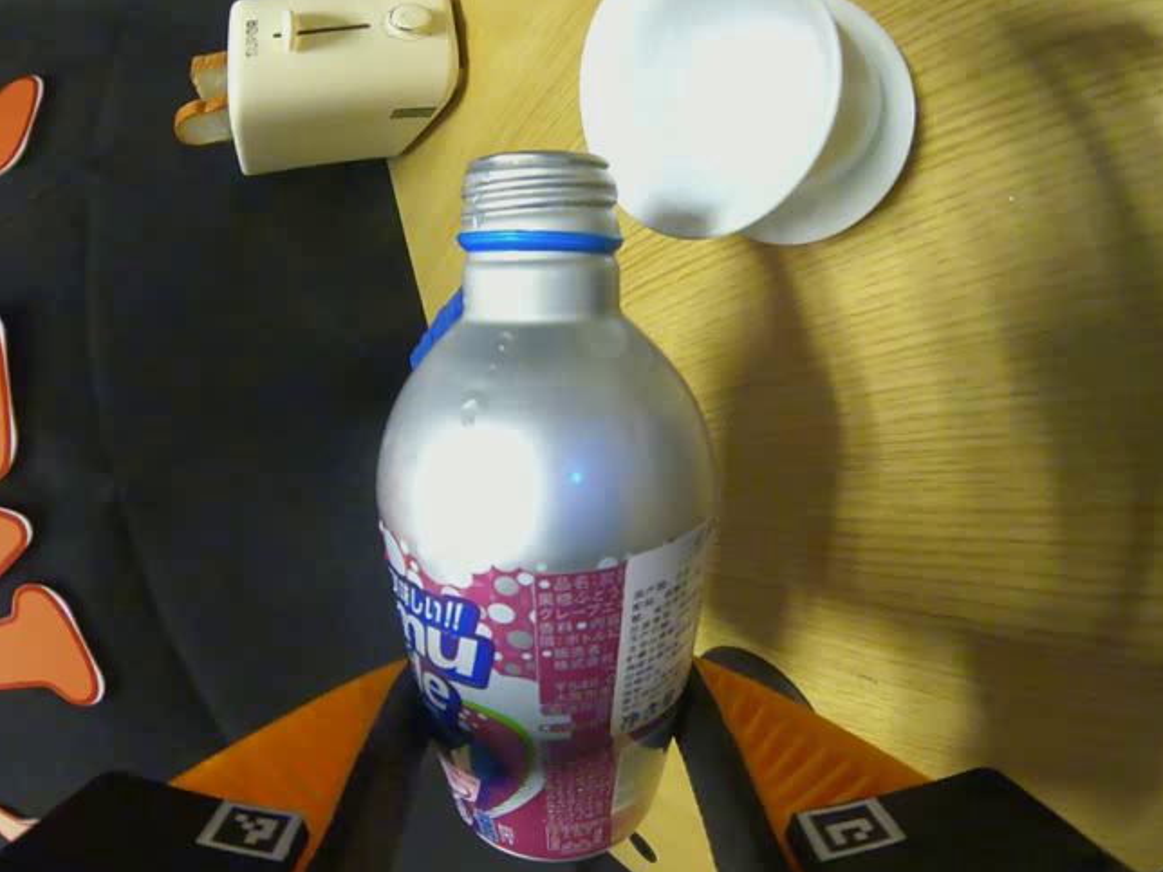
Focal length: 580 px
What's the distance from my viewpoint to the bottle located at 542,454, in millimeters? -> 82
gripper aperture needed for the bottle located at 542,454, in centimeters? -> 5.6
